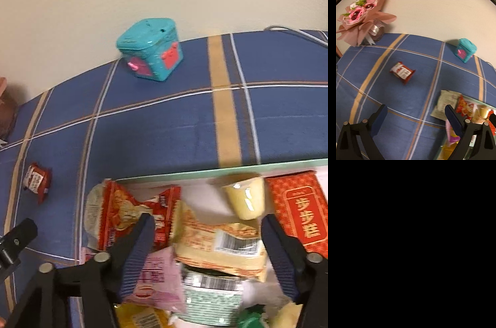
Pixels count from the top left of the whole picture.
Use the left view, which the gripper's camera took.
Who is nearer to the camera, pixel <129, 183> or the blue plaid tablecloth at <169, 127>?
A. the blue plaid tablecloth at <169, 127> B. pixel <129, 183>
B
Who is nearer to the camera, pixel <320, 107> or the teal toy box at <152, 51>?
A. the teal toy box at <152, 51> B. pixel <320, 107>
B
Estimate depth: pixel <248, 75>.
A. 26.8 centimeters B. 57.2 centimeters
A
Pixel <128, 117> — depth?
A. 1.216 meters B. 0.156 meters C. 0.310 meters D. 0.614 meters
C
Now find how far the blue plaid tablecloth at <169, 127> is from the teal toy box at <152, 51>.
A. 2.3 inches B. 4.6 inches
B
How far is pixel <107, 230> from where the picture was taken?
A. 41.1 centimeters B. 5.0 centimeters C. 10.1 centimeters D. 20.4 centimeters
D
